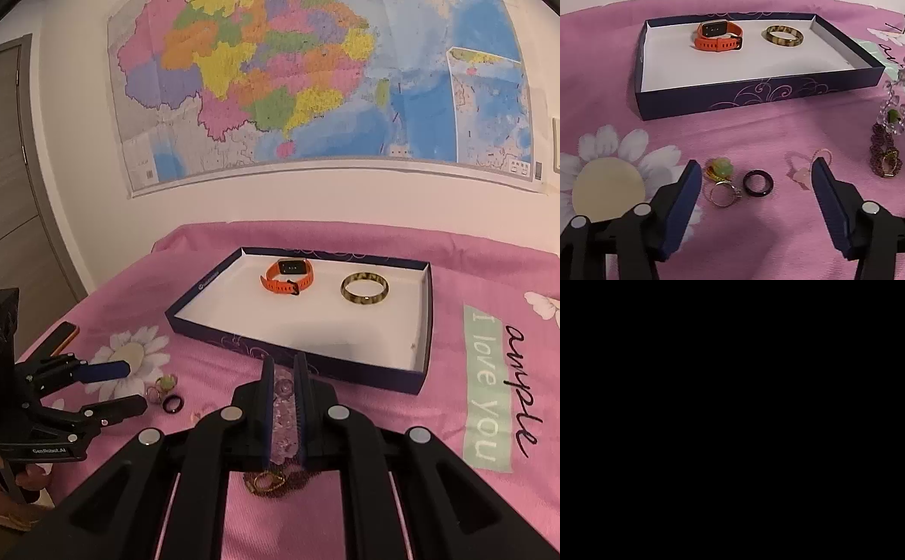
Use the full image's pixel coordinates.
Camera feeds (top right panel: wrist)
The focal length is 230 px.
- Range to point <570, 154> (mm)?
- 171 millimetres.
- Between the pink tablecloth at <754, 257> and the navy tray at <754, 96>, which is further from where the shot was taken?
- The navy tray.
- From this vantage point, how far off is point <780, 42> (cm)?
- 31.7 centimetres.
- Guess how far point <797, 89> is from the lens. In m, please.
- 0.230 metres.
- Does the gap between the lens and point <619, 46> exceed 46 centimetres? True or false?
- False.
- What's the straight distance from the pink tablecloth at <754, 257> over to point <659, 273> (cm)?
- 6.0 centimetres.
